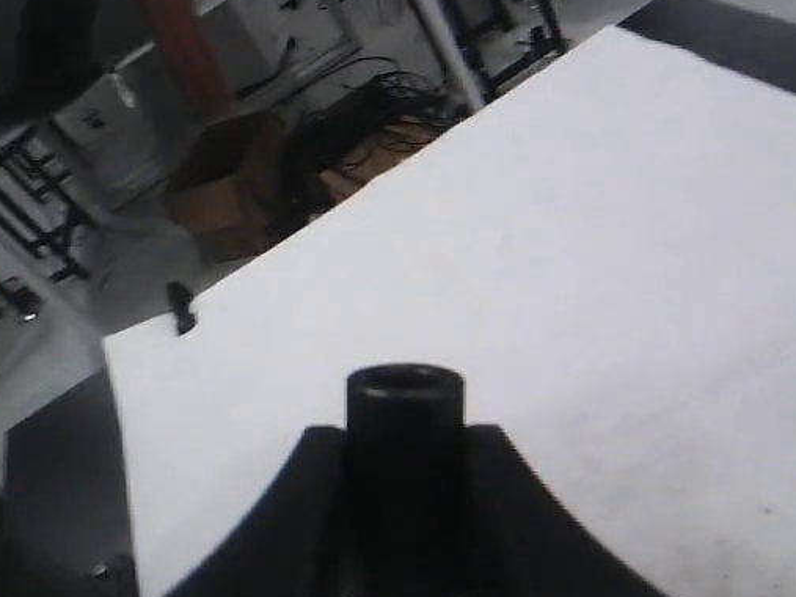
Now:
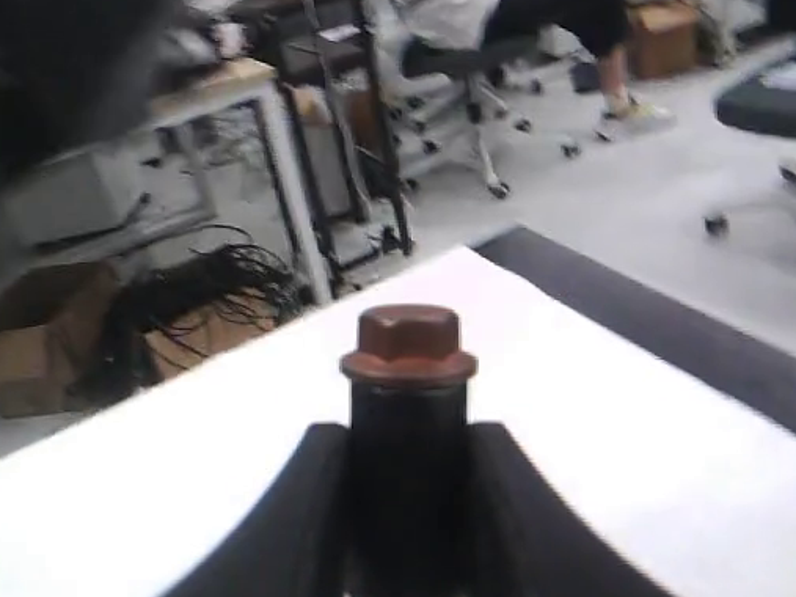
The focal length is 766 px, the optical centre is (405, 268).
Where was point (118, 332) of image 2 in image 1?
[296, 175]
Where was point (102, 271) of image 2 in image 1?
[270, 119]
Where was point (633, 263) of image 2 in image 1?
out of view
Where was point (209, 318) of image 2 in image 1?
[374, 150]
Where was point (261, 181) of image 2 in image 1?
[396, 2]
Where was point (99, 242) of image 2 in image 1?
[260, 93]
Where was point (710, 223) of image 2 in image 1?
out of view
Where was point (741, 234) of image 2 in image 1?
out of view
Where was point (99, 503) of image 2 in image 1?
[296, 315]
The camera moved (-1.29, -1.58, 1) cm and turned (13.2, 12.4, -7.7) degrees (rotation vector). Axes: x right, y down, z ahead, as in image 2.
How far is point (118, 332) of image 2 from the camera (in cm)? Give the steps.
Match in image 1: (296, 175)
Lens distortion: small
With the camera's turn undone = (296, 175) rotated by (-13.2, -12.4, 7.7) degrees = (121, 326)
Shift in y = 326 - 332 = -6 px, too small to triangulate
Depth ≈ 200.2 cm
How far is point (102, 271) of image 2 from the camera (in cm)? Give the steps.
Match in image 1: (270, 119)
Lens distortion: small
With the camera's turn undone = (270, 119) rotated by (-13.2, -12.4, 7.7) degrees = (105, 265)
Shift in y = 265 - 271 = -6 px, too small to triangulate
Depth ≈ 218.5 cm
